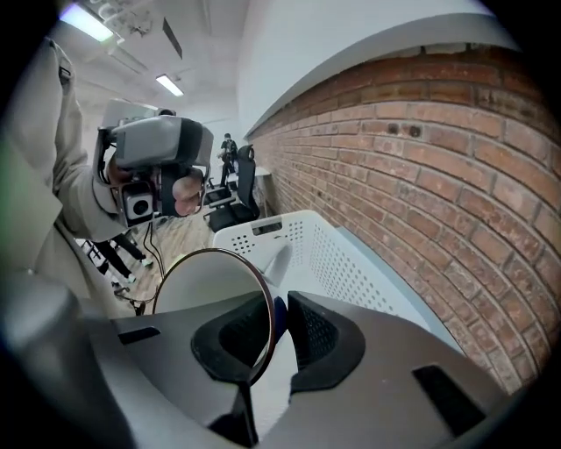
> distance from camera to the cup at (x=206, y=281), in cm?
11.3
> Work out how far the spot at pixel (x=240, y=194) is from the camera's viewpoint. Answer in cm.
152.7
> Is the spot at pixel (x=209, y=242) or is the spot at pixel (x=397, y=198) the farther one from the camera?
spot at pixel (x=209, y=242)
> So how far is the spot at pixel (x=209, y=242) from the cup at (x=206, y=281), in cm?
191.0
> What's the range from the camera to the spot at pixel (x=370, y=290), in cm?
18.0
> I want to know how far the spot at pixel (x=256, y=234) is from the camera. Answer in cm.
33.4
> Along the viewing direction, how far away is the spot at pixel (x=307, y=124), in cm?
65.6
